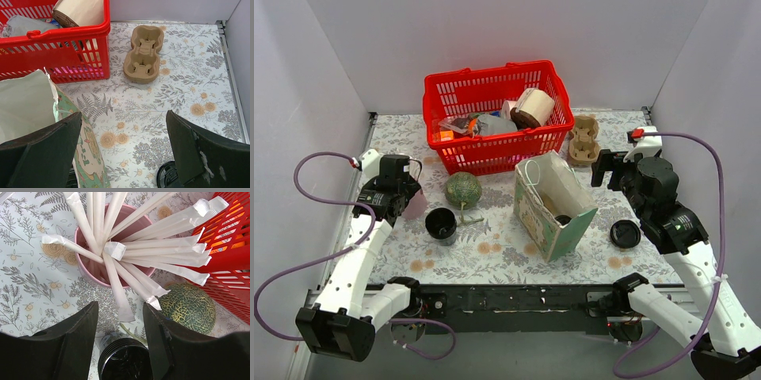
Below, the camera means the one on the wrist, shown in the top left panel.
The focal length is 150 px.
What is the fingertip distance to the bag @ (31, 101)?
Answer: Roughly 21.0 centimeters
